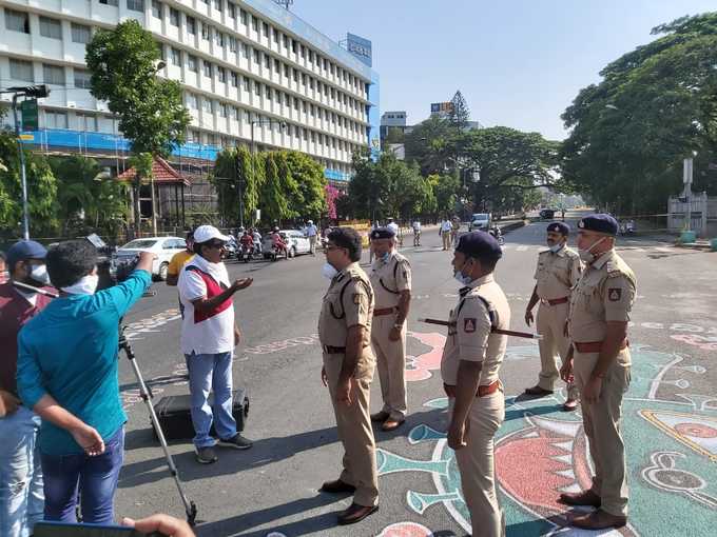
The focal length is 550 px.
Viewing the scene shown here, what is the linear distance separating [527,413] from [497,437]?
2.47ft

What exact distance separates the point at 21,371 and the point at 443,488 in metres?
2.85

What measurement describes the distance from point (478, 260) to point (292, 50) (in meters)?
58.6

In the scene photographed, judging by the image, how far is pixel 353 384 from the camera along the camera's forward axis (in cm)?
371

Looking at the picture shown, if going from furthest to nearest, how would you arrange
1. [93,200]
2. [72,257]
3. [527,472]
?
1. [93,200]
2. [527,472]
3. [72,257]

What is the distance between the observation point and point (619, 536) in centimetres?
337

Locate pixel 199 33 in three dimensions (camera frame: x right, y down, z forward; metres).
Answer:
(-12.47, -18.53, 43.12)

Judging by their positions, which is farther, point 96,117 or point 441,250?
point 96,117

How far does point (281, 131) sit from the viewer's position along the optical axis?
54.5 metres

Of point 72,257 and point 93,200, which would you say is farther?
point 93,200

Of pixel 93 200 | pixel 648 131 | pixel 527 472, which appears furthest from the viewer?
pixel 648 131

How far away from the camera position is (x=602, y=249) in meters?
3.75

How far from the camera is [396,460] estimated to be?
4.46 metres

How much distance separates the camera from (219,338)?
4559mm

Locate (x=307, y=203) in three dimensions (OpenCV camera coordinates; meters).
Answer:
(-3.64, -4.62, 39.06)

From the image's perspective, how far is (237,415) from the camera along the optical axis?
5047mm

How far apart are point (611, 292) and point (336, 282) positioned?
1.79m

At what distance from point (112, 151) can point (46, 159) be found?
12129 millimetres

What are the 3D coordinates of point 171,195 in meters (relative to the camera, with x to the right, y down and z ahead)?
(-13.68, -5.36, 40.09)

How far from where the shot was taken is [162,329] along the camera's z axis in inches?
400

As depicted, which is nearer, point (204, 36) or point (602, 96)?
point (204, 36)

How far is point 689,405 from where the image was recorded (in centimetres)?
551

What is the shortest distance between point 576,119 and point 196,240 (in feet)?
193
